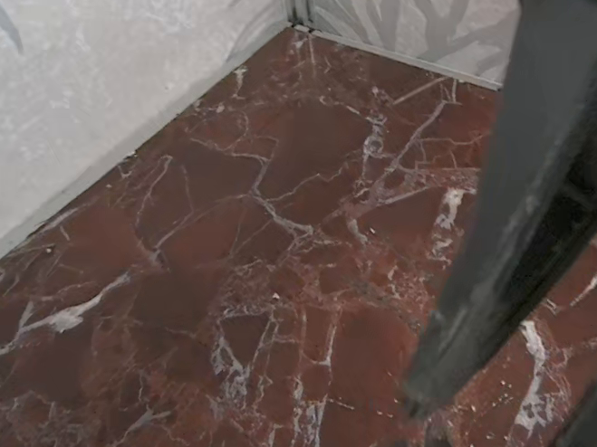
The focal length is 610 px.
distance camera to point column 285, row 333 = 51.6 cm.
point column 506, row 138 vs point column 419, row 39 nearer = Point column 506, row 138.
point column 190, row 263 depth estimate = 57.7 cm.
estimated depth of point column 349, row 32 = 86.5 cm.
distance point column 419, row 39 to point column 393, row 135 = 21.7 cm.
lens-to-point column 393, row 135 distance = 65.1 cm.
